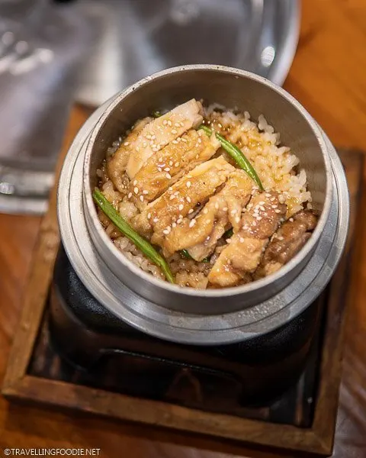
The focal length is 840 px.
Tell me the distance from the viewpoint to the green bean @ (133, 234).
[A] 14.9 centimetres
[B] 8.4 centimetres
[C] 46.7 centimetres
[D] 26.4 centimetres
[C]

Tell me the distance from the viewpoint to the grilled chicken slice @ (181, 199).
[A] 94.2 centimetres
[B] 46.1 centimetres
[B]

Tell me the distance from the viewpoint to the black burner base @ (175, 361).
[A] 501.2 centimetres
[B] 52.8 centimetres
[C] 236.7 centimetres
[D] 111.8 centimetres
[B]

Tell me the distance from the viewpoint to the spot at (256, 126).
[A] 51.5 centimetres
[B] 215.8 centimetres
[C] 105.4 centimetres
[A]

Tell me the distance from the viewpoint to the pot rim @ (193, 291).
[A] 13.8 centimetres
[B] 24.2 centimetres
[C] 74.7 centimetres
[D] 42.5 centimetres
[D]

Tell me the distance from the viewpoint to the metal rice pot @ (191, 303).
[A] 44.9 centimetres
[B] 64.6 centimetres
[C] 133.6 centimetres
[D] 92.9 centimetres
[A]

